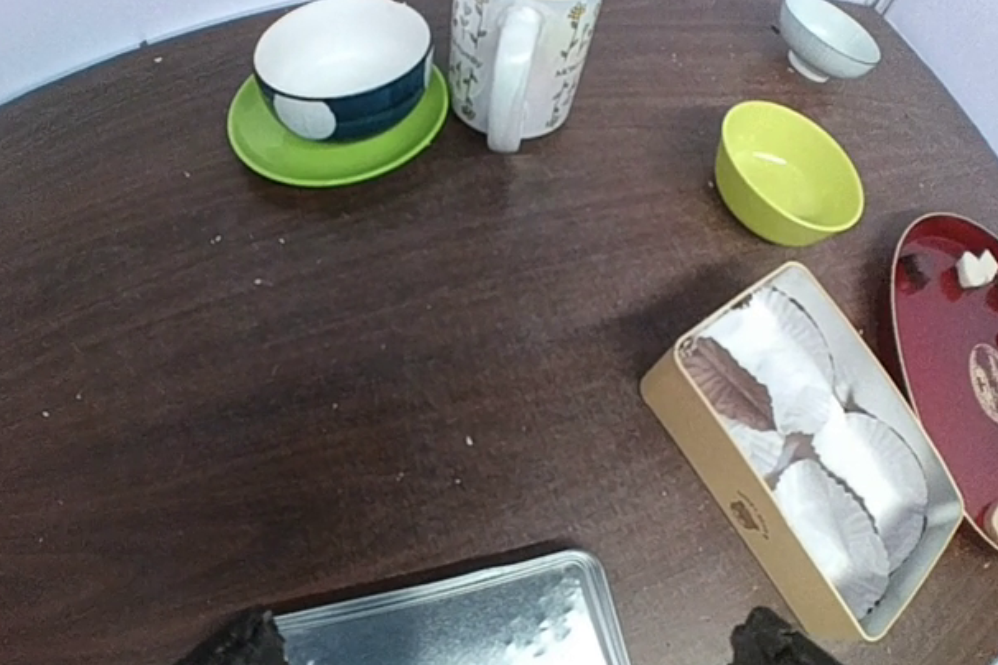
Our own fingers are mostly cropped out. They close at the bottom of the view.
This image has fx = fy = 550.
wrist cam: the green bowl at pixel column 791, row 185 above or below the jaws' center line, how far
(in mm) up by 56 mm
Is the gripper going to be short of the red tray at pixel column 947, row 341 even after moving 500 mm in the direction it points? no
how far left-right is the red tray relative to the hand
(in mm) right by 347 mm
How much left-right adjustment before the fingers are lined up with the green bowl in mm? right by 211 mm
Estimate the distance between the camera and the green bowl. (in mm) 364 mm
